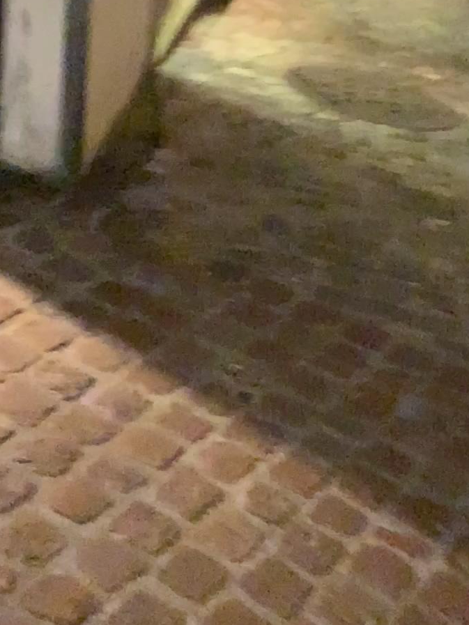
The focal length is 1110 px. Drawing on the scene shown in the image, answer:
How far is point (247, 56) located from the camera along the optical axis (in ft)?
13.9

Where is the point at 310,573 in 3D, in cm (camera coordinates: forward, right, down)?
(172, 12, 40)

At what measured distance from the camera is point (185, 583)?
65.3 inches

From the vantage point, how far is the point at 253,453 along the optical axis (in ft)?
6.37

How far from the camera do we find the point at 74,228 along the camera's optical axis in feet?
8.30

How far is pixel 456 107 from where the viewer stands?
13.7 feet

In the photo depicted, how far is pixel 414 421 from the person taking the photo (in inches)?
83.0

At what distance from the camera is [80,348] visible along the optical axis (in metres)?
2.11

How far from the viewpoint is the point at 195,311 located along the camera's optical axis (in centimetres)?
231

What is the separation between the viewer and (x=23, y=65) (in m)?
2.57

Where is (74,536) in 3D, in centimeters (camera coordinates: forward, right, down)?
(170, -24, 33)

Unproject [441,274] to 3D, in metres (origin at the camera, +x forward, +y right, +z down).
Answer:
(2.71, 0.51, -0.09)
